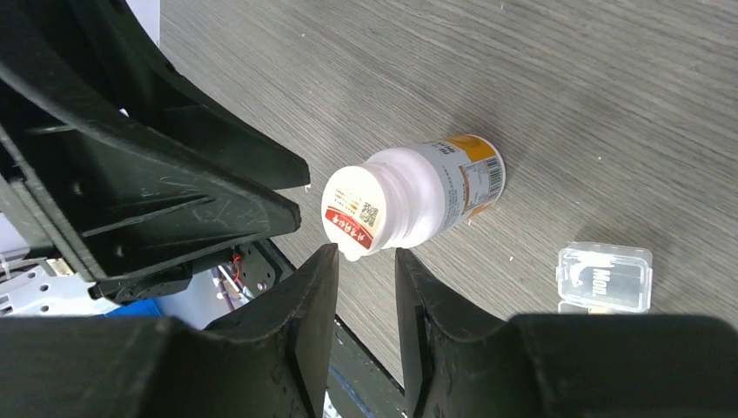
Determine whether the bottle or the lid at column 603, row 272 is closer to the camera.

The bottle, by the look of it.

Any idea how wide the bottle is?

Around 1.8 inches across.

Say how far the lid at column 603, row 272 is from the bottle at column 398, row 198.

Looks like 4.4 inches.

